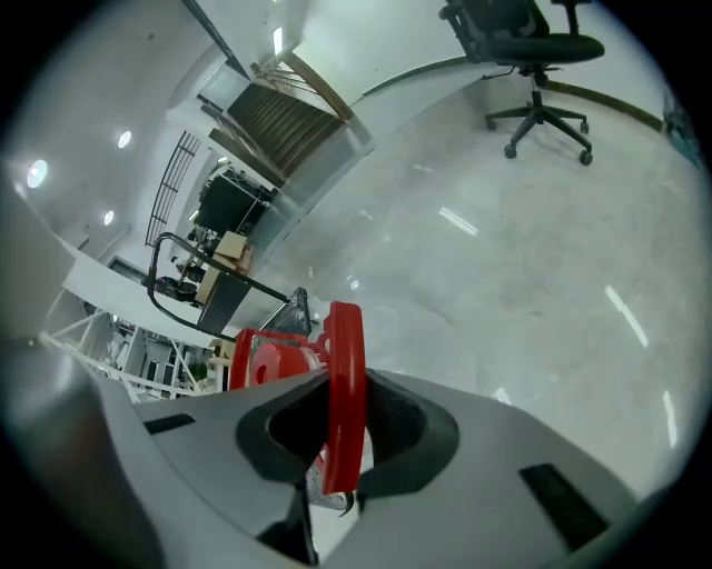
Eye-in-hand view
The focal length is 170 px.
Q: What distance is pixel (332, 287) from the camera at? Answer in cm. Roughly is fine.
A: 96 cm.
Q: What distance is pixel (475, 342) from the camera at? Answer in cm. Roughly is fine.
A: 45 cm.
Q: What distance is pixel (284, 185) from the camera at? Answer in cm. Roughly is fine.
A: 211 cm.
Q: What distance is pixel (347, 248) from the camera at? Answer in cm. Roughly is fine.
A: 100 cm.
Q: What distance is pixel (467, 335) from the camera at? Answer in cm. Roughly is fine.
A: 47 cm.
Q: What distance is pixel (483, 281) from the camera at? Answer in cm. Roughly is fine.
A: 49 cm.
